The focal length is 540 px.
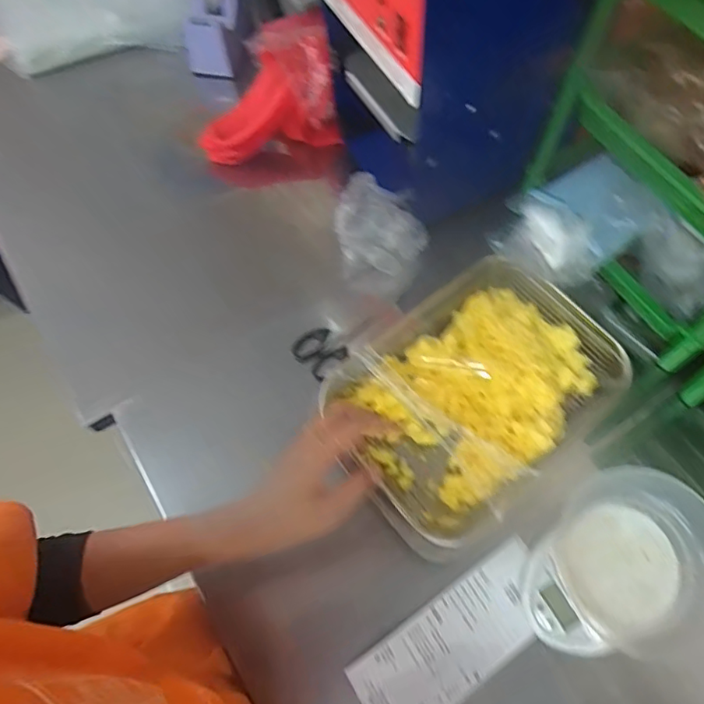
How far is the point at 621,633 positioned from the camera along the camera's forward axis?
469mm

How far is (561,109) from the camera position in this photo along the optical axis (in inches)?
22.56

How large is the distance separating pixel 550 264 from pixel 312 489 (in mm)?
346

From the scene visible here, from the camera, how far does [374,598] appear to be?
766 millimetres

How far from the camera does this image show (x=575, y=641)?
1.565 feet

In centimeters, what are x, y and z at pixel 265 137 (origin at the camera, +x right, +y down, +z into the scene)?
(-11.2, -28.7, 74.3)

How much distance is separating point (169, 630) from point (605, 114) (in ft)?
2.084

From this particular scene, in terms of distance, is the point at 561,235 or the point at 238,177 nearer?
the point at 561,235

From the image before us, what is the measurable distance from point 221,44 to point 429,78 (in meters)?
0.491

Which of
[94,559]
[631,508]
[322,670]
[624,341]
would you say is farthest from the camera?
[322,670]

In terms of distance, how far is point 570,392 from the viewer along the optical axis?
579mm

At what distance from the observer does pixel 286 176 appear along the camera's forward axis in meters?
0.848

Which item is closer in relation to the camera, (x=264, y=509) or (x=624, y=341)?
(x=264, y=509)

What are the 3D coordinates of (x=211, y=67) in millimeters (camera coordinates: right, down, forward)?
(-224, -462, 913)

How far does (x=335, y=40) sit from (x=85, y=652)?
62.9cm

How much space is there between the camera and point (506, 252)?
1.993 ft

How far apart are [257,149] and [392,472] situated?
1.566 ft

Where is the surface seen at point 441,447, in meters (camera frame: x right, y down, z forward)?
(0.097, 0.101, 0.569)

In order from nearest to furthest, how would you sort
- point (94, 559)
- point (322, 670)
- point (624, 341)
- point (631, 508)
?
point (94, 559) < point (631, 508) < point (624, 341) < point (322, 670)

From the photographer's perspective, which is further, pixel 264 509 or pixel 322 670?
pixel 322 670

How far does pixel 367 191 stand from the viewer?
2.125 ft

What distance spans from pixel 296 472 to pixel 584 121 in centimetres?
46.9

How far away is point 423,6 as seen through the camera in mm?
427
